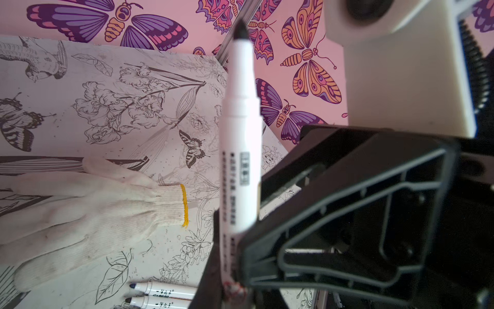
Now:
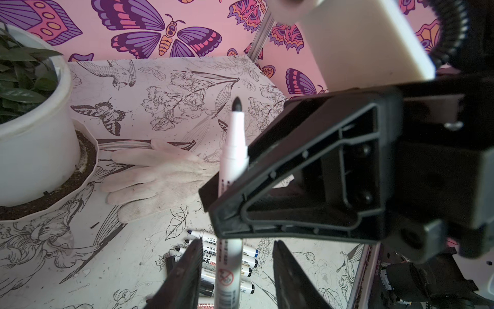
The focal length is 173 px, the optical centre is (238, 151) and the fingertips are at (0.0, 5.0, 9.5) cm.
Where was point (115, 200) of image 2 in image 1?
[10, 257]
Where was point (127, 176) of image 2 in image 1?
[37, 214]
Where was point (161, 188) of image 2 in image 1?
[94, 228]
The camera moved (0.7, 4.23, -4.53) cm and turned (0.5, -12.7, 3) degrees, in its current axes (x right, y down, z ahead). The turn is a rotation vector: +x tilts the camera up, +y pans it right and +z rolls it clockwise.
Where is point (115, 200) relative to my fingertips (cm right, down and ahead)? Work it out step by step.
Match in image 1: (10, 257)
Lens distortion: small
Corrected for the turn = (10, 257) rotated by (-0.5, 12.7, -3) degrees = (96, 245)
Disparity in y = 245 - 200 = 45 px
Pixels from centre = 245 - 151 = 94 px
Depth = (focal length * move down - pixels from centre * move ahead) / disparity = (173 * 4.23 - 94 * (-4.53)) / 45 = (731.79 - (-425.82)) / 45 = 1157.61 / 45 = 25.7 cm
Right of the camera: about -18.2 cm
Down from the camera: about 6.9 cm
From the fingertips = (right, down, depth) - fingertips = (-18.2, 6.9, 25.7) - (0.0, 5.0, 9.5) = (-18.2, 1.9, 16.2) cm
Between the fingers? no
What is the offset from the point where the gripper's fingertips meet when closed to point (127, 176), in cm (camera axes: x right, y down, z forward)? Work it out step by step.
Match in image 1: (37, 214)
Lens distortion: small
Corrected for the turn = (37, 214) rotated by (-0.5, 12.7, -3) degrees = (112, 211)
Disparity in y = 211 - 176 = 35 px
Pixels from centre = 211 - 151 = 60 px
Depth = (focal length * move down - pixels from centre * move ahead) / disparity = (173 * 4.23 - 60 * (-4.53)) / 35 = (731.79 - (-271.8)) / 35 = 1003.59 / 35 = 28.7 cm
Right of the camera: about -18.5 cm
Down from the camera: about 3.8 cm
From the fingertips = (right, down, depth) - fingertips = (-18.5, 3.8, 28.7) - (0.0, 5.0, 9.5) = (-18.5, -1.2, 19.2) cm
Between the fingers? no
